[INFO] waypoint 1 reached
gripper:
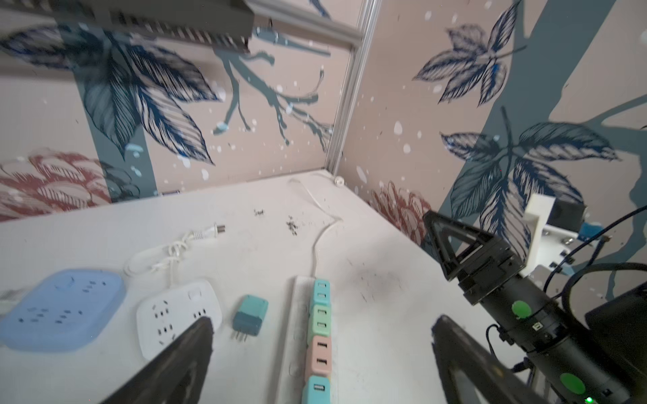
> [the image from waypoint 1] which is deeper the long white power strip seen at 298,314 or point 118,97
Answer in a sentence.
Measured from the camera, the farther of the long white power strip seen at 298,314 and point 118,97 is point 118,97.
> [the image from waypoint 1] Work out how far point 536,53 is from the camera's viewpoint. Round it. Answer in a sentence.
The distance from the camera to point 536,53 is 41 centimetres.
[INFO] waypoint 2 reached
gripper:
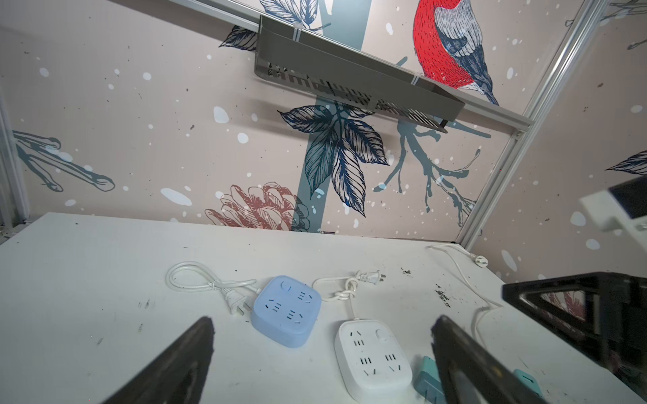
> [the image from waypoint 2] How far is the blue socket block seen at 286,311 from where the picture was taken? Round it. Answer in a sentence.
The range from the camera to the blue socket block seen at 286,311 is 36 centimetres.
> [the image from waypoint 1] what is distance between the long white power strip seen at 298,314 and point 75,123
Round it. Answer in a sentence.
The distance from the long white power strip seen at 298,314 to point 75,123 is 53 centimetres.
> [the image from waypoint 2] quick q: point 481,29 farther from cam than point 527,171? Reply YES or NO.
NO
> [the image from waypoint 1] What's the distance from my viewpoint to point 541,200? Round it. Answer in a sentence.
The depth of point 541,200 is 25 centimetres.
